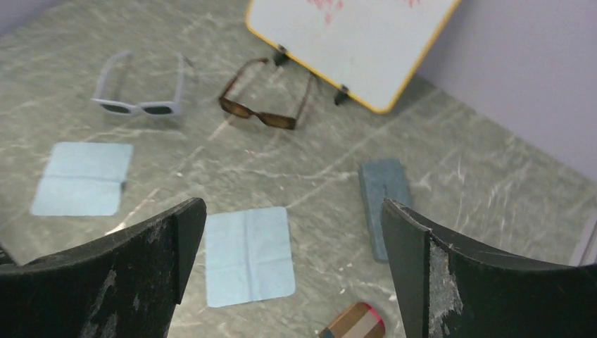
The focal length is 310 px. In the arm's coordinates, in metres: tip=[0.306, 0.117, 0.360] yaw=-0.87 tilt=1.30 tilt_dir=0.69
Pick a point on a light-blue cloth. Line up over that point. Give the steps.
Light-blue cloth: pixel (249, 270)
Going straight down, the gripper lands at: (295, 275)
Offset right in the image ~ -0.071 m
Offset up in the image ~ 0.006 m
Image right, in the arm's axes = (cos(yaw), sin(yaw)) = (cos(-0.87), sin(-0.87)) = (0.645, -0.764)
Image up, in the arm's axes = (-sin(yaw), cos(yaw)) = (0.764, 0.645)
Move = offset right * image right + offset up * image up = -0.071 * (0.645, -0.764) + 0.006 * (0.764, 0.645) = (-0.041, 0.058) m
New position = tip + move = (0.306, 0.117) + (-0.041, 0.058) = (0.265, 0.175) m
Distance to move = sqrt((-0.041)**2 + 0.058**2) = 0.071 m
Lined up before the move (within 0.02 m)? 0.071 >= 0.02, so no
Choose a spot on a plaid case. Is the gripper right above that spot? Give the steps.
Plaid case: pixel (357, 323)
Going straight down, the gripper lands at: (295, 275)
Offset right in the image ~ 0.084 m
Offset up in the image ~ -0.065 m
Image right, in the arm's axes = (cos(yaw), sin(yaw)) = (cos(-0.87), sin(-0.87)) = (0.645, -0.764)
Image up, in the arm's axes = (-sin(yaw), cos(yaw)) = (0.764, 0.645)
Move = offset right * image right + offset up * image up = 0.084 * (0.645, -0.764) + (-0.065) * (0.764, 0.645) = (0.005, -0.106) m
New position = tip + move = (0.306, 0.117) + (0.005, -0.106) = (0.311, 0.011) m
Distance to move = sqrt(0.005**2 + (-0.106)**2) = 0.106 m
Lined up (within 0.02 m)? 0.106 >= 0.02, so no
